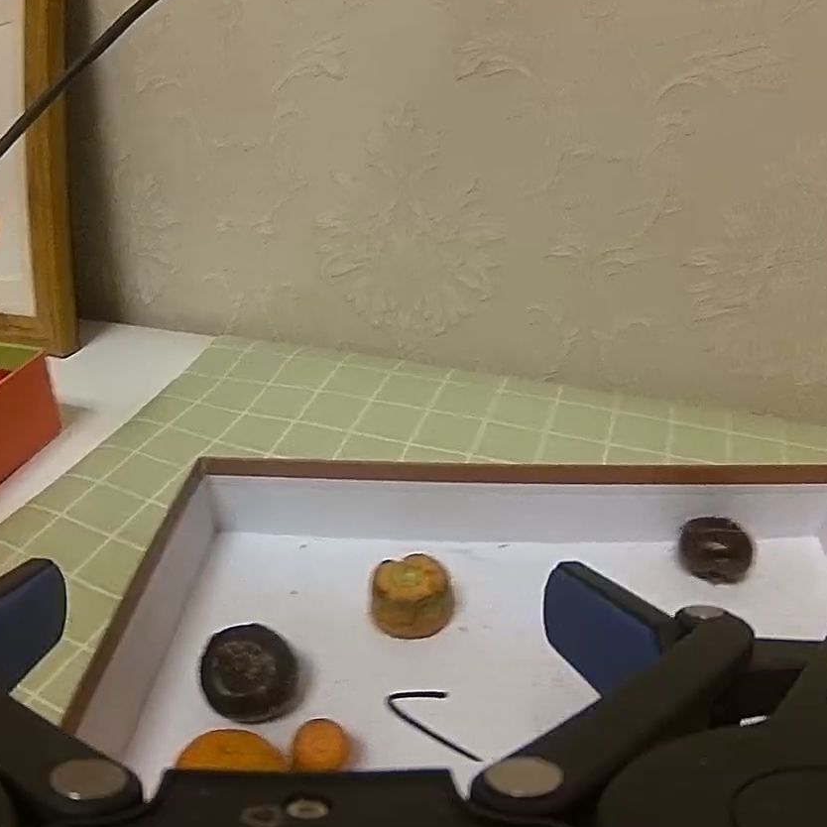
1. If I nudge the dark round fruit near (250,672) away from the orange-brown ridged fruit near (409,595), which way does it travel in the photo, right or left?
left
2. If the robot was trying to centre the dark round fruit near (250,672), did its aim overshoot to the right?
yes
